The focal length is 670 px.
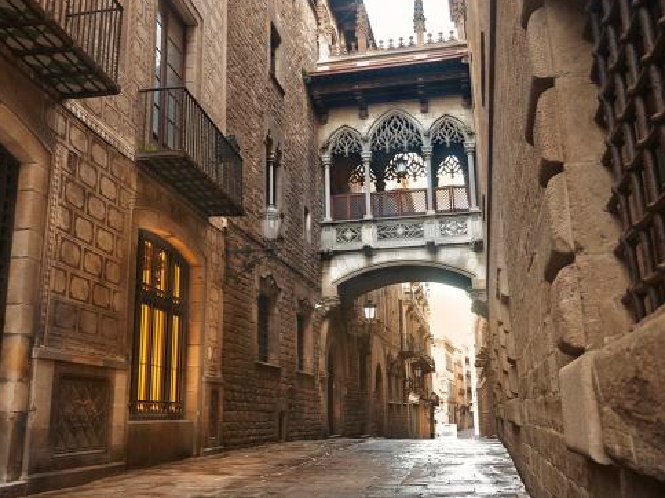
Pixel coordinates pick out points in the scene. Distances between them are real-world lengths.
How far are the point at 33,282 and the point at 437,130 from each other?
47.2ft

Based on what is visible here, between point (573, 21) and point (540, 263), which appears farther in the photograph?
point (540, 263)

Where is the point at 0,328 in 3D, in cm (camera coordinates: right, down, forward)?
(-309, 74, 620)

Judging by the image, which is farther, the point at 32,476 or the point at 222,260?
the point at 222,260

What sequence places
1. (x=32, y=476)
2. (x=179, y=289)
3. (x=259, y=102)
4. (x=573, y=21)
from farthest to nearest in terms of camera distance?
(x=259, y=102), (x=179, y=289), (x=32, y=476), (x=573, y=21)

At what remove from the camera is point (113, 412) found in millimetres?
7637

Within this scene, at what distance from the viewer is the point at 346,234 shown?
62.5ft

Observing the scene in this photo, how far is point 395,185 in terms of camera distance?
21717 mm

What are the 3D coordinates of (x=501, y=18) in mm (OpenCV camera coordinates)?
(1077, -1467, 4265)

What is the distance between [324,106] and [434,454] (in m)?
11.9

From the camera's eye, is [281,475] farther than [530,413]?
Yes

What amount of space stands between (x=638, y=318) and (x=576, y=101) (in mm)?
817

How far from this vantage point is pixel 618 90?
202cm

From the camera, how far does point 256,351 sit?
43.9 feet

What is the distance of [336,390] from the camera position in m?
20.3

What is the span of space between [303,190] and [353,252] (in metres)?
2.37

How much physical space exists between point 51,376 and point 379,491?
3338 mm

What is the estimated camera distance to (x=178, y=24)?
10.9 metres

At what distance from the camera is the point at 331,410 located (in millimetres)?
19701

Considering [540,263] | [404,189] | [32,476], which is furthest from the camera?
[404,189]

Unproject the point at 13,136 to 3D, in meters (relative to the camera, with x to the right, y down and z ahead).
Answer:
(-3.01, -1.06, 6.29)

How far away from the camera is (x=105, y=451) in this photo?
743 cm

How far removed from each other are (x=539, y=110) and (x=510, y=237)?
10.1 ft
